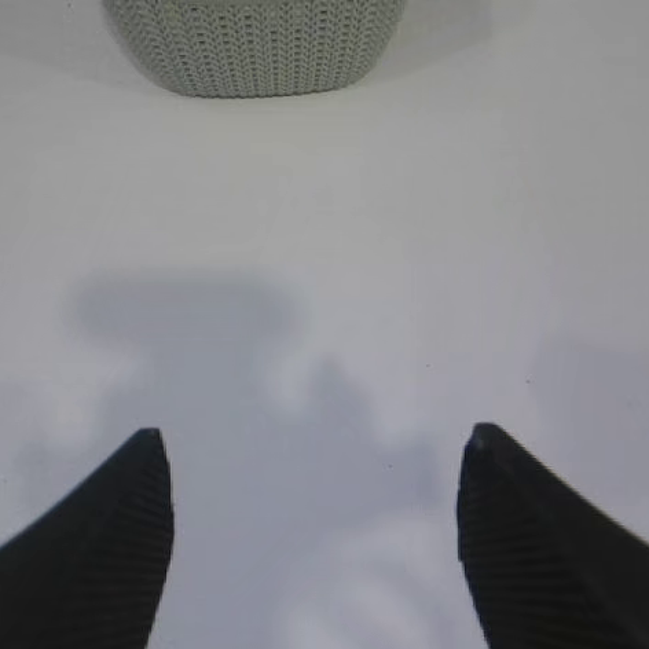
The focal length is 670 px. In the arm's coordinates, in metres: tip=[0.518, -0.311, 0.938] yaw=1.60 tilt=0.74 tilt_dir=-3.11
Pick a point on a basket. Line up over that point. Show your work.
Basket: pixel (228, 48)
Going straight down, the gripper lands at: (305, 488)
Gap right in the picture ≈ -0.034 m
Gap up in the picture ≈ 0.188 m
Picture right, in the arm's axes = (cos(yaw), sin(yaw)) = (cos(1.60), sin(1.60)) = (-0.029, 1.000)
Picture up, in the arm's axes = (-sin(yaw), cos(yaw)) = (-1.000, -0.029)
Move = gap right × picture right + gap up × picture up = -0.034 × (-0.029, 1.000) + 0.188 × (-1.000, -0.029) = (-0.187, -0.039) m
New position = tip + move = (0.518, -0.311) + (-0.187, -0.039) = (0.331, -0.350) m
Distance to move = √((-0.187)² + (-0.039)²) = 0.191 m
Lined up to begin with (within 0.02 m)? 0.191 ≥ 0.02, so no
